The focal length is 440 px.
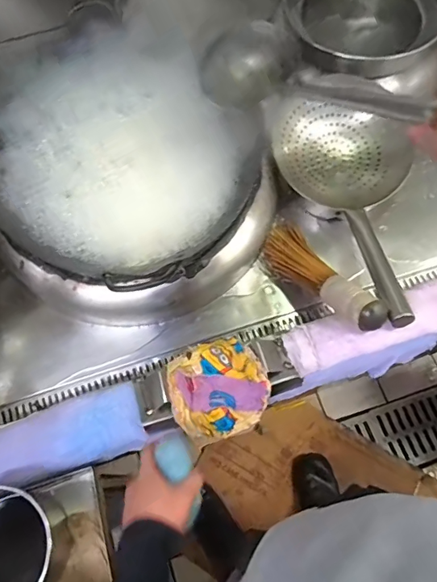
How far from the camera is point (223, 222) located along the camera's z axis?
0.664m

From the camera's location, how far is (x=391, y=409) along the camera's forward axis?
1.443m

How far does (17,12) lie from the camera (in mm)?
1125

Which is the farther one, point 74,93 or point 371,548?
point 74,93

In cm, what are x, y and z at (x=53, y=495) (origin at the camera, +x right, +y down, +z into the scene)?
(-25.6, 31.7, 67.7)

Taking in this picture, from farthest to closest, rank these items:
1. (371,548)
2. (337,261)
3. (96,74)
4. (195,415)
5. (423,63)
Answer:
(423,63) → (337,261) → (96,74) → (195,415) → (371,548)

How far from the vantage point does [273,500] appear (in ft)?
4.390

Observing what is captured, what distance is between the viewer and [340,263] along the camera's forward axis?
821 mm

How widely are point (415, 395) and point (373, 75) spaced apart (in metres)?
1.027

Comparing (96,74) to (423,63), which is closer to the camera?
(96,74)

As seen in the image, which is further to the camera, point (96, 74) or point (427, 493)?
point (427, 493)

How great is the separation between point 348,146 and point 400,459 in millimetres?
1009

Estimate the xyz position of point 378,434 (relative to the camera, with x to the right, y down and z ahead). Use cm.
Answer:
(51.4, 46.3, 141.4)

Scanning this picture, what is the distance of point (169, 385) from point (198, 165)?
0.363 m

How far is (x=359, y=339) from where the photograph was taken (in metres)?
0.636

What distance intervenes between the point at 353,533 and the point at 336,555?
2.6 cm

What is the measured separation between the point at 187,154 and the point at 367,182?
1.158 ft

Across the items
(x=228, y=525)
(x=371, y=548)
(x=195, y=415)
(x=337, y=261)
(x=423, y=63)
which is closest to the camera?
(x=371, y=548)

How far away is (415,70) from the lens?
95.4 centimetres

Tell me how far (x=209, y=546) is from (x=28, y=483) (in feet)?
2.646

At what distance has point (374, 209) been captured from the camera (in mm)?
850

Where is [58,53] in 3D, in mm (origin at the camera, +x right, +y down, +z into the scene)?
(-253, -376, 689)

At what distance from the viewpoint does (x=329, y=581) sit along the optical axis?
0.981ft
